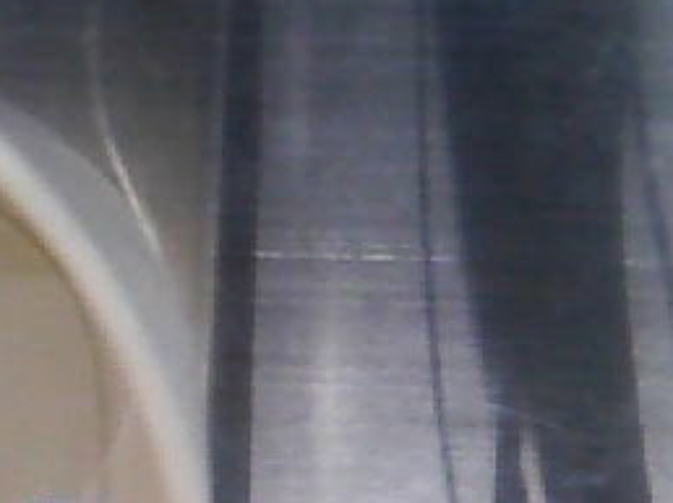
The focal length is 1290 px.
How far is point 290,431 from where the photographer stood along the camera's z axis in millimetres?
208

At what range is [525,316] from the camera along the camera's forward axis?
0.209 metres

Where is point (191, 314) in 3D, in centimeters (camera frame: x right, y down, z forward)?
(-2.3, 1.0, 20.5)

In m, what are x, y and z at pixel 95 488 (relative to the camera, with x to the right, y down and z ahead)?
(-0.038, 0.038, 0.203)

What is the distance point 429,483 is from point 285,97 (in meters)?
0.066

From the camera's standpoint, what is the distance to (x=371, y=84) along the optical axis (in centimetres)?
20.6

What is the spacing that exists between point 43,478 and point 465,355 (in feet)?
0.231

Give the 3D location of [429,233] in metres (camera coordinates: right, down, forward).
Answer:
(0.015, -0.003, 0.207)

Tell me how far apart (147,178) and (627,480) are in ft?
0.298

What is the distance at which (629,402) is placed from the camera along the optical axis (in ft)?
0.692

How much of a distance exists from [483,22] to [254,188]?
44 millimetres

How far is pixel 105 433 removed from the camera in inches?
8.00

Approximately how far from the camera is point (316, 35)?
8.07 inches

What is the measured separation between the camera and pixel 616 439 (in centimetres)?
21.1

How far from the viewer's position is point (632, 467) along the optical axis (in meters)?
0.212

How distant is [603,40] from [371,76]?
1.44 inches

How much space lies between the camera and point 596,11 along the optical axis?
20.8 centimetres

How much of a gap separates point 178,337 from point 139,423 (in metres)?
0.016
